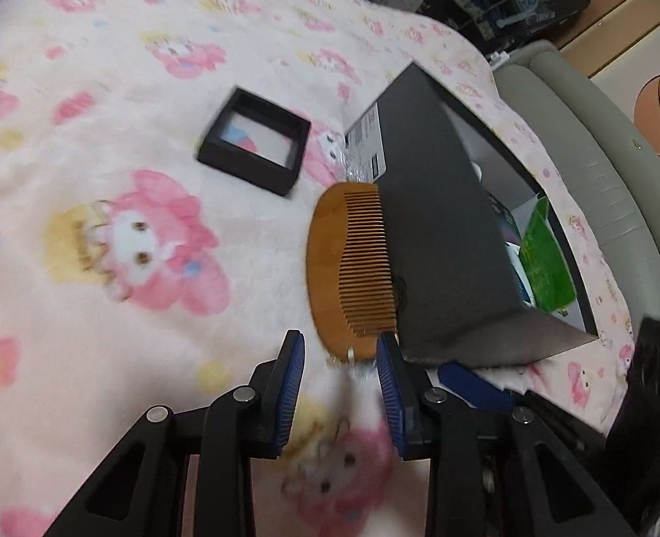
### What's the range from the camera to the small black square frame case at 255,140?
19.4 cm.

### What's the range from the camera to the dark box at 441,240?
14.8 cm.

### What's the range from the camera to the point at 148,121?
14.7 cm.

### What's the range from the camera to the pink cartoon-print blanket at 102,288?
10.4 cm.

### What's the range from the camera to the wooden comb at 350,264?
17.8 cm.

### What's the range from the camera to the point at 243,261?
15.5 cm.

